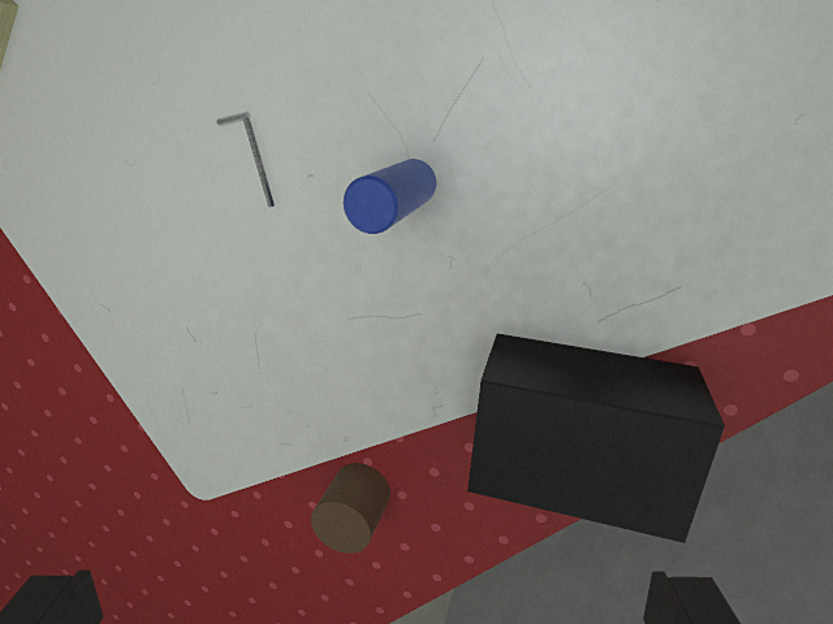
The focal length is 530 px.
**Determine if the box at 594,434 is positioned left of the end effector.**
no

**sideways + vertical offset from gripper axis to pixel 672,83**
103 millimetres to the right / 93 millimetres up

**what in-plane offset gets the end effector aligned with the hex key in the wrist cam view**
71 millimetres to the left / 66 millimetres up

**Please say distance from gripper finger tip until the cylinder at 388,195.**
127 millimetres

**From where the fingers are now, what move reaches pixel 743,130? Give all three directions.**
129 millimetres to the right / 76 millimetres up / 139 millimetres forward

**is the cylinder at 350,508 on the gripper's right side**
no

